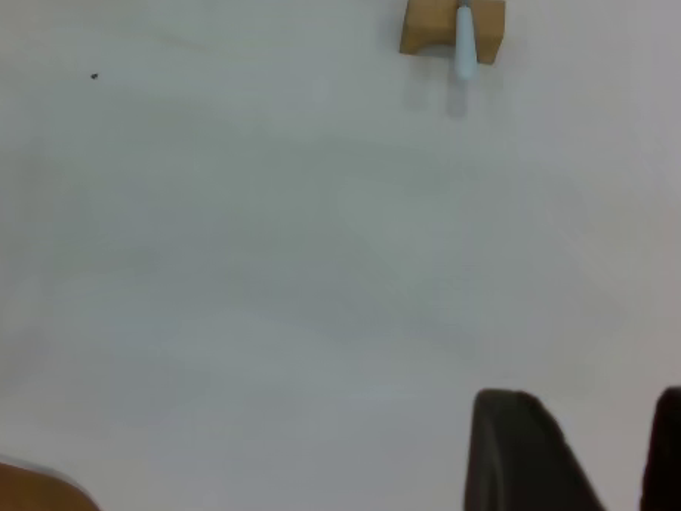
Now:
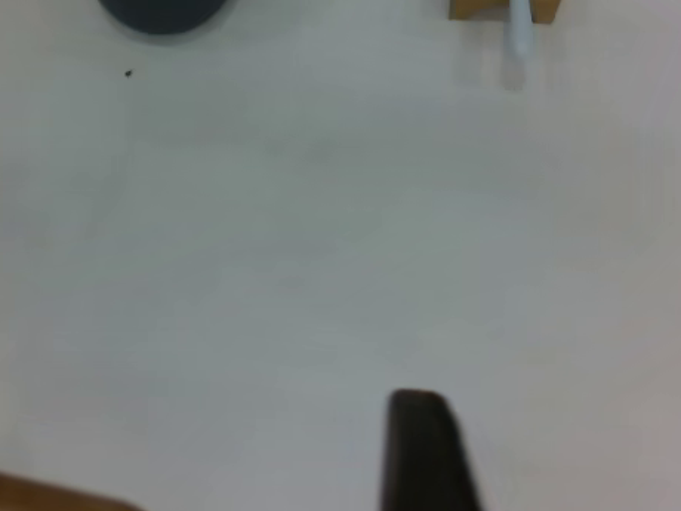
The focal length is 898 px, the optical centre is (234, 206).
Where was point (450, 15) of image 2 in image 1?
[401, 49]
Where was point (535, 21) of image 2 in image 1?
[478, 59]
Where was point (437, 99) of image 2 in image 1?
[386, 120]
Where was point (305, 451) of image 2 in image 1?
[241, 433]
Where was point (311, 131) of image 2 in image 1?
[266, 138]
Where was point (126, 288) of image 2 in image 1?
[75, 268]
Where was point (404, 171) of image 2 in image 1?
[352, 180]
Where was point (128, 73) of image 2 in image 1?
[94, 73]
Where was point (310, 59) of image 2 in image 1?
[269, 76]
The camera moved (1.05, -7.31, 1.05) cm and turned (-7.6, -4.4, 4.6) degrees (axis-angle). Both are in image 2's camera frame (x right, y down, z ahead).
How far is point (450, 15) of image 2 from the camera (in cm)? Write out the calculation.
Same point in image 1: (401, 49)
Lens distortion: small
Corrected for the turn = (401, 49) rotated by (7.6, 4.4, -4.6) degrees = (462, -98)
Shift in y = -98 − 15 = -113 px
Pixels from centre = -98 − 206 = -304 px
Depth = (focal length × move down − pixels from centre × move ahead) ÷ shift = (898 × (-7.31) − (-304) × 1.05) ÷ (-113) = (-6564.38 − (-319.2)) ÷ (-113) = -6245.18 ÷ (-113) = 55.3 cm
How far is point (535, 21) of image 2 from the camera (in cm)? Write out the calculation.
Same point in image 1: (478, 59)
Lens distortion: small
Corrected for the turn = (478, 59) rotated by (7.6, 4.4, -4.6) degrees = (545, -95)
Shift in y = -95 − 21 = -116 px
Pixels from centre = -95 − 206 = -301 px
Depth = (focal length × move down − pixels from centre × move ahead) ÷ shift = (898 × (-7.31) − (-301) × 1.05) ÷ (-116) = (-6564.38 − (-316.05)) ÷ (-116) = -6248.33 ÷ (-116) = 53.9 cm
